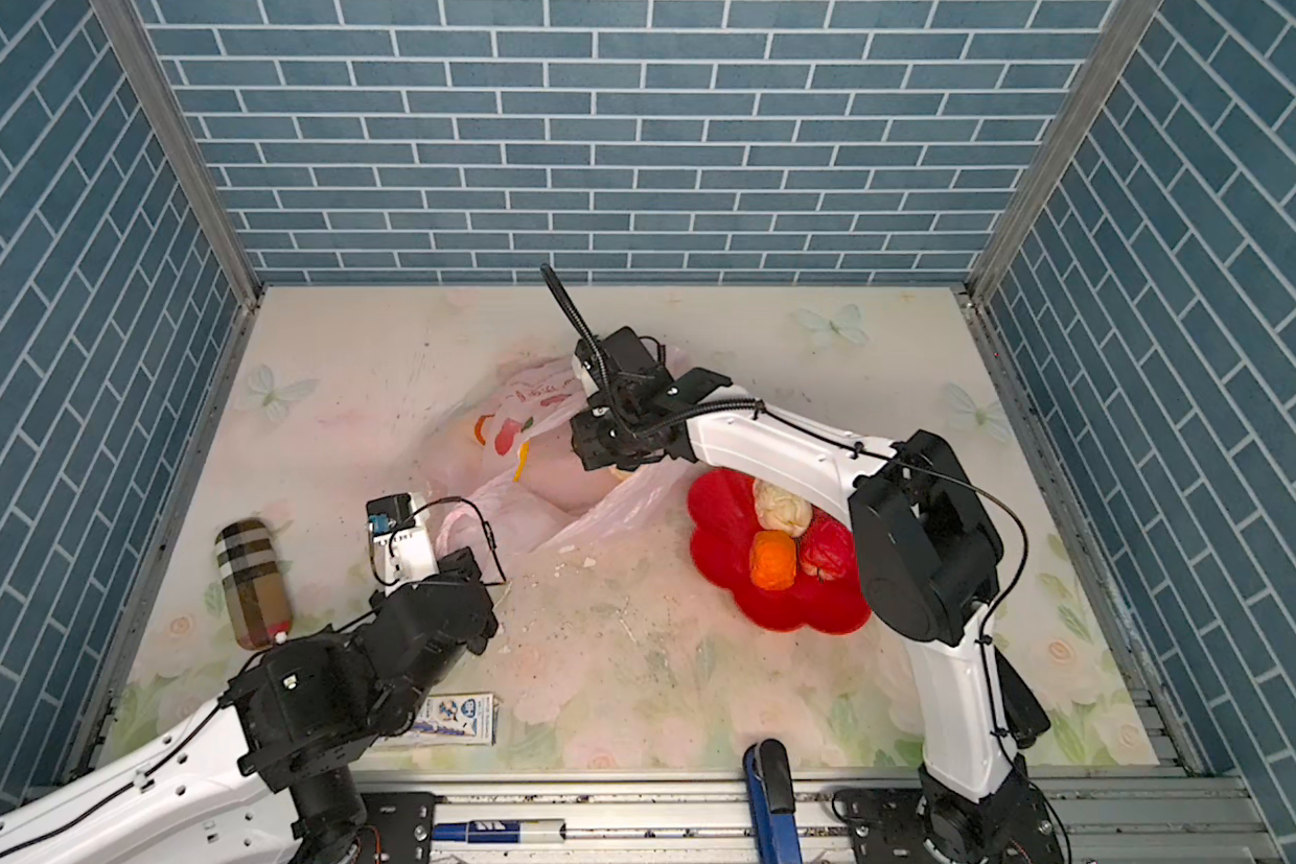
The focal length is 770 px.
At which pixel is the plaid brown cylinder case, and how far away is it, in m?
(246, 549), 0.912 m
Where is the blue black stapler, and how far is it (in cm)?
(765, 761), 75.4 cm
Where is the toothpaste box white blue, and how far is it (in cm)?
(453, 718), 81.1 cm
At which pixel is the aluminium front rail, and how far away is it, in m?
(910, 832), 0.749 m
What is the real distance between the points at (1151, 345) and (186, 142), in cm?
124.4
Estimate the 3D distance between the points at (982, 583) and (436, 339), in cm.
82.1
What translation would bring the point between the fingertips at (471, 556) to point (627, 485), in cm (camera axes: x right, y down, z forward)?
15.7, -6.0, 5.8
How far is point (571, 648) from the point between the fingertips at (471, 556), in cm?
19.9
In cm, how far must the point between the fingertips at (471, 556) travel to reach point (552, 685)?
20.1
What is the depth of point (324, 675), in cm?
53.8
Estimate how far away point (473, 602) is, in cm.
57.2
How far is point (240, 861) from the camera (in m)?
0.60
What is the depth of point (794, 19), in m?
0.93
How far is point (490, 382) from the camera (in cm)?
112.2
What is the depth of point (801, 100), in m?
1.01
